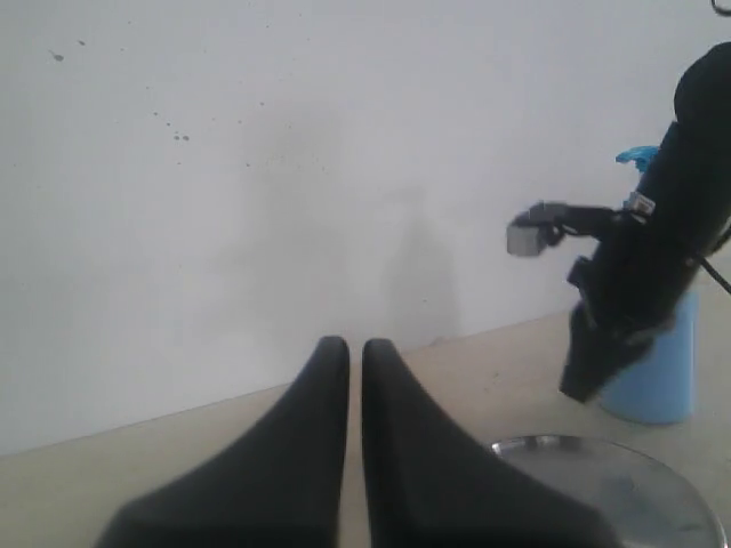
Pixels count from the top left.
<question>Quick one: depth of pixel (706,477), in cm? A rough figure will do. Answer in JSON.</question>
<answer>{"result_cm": 40}</answer>
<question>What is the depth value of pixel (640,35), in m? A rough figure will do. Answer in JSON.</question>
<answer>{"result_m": 0.65}</answer>
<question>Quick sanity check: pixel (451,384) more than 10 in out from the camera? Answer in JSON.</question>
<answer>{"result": true}</answer>
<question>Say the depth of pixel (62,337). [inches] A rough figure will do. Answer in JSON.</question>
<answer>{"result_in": 21}</answer>
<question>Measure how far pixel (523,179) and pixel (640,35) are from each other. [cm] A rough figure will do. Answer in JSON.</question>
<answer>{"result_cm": 21}</answer>
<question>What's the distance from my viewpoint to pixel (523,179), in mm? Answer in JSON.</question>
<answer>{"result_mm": 647}</answer>
